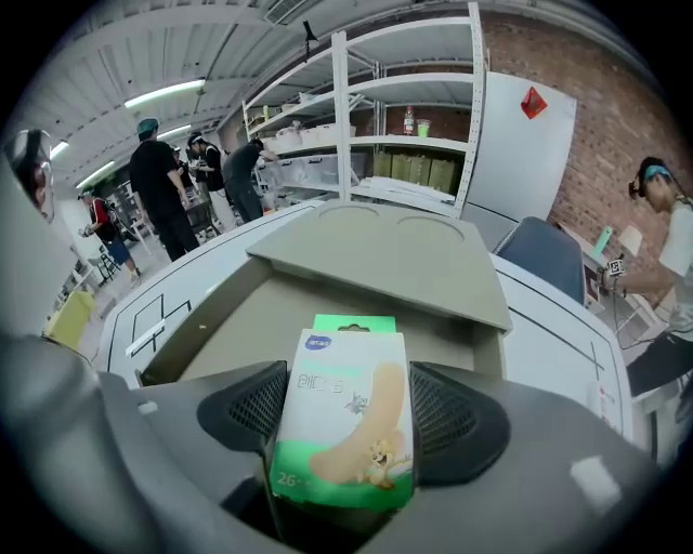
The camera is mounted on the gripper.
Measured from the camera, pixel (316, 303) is 15 centimetres away.
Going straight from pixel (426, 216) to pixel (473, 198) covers 105 centimetres.
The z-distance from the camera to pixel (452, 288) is 11 centimetres.
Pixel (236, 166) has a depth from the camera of 134 centimetres.
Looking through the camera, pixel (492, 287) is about 11 centimetres away.
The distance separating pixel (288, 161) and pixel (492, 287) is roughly 212 centimetres.
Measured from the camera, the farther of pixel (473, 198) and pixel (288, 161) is pixel (288, 161).
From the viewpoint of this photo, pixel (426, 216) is 20 centimetres away.
